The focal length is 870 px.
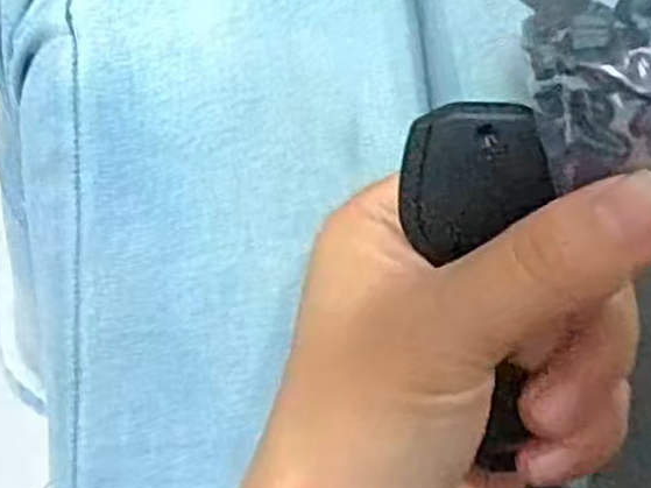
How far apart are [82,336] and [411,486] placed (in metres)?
0.102

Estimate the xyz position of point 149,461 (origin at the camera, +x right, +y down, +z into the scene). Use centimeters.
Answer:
(-4.6, 5.6, 22.6)

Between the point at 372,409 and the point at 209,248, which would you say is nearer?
the point at 372,409

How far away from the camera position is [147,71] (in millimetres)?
207

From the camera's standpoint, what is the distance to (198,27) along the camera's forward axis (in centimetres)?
20.5

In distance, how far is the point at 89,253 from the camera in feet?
0.727

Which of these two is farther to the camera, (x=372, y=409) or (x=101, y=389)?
(x=101, y=389)

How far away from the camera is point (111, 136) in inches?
8.42

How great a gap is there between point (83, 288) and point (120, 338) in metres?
0.017

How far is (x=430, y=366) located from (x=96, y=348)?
0.100 m

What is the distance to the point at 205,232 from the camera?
0.700 feet

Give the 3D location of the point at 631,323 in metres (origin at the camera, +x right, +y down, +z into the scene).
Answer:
(0.061, 0.015, 0.186)

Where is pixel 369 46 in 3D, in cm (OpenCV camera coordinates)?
(1.1, -5.2, 22.6)

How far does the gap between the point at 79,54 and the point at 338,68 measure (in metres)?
0.066

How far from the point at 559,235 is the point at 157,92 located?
0.101 m

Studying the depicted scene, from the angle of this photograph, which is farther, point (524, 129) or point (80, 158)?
point (80, 158)

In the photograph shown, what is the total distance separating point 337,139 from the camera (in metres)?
0.217

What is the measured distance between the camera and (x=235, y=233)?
0.213 metres

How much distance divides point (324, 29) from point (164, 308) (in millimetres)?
81

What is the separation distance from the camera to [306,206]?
216 millimetres

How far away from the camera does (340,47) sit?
219mm
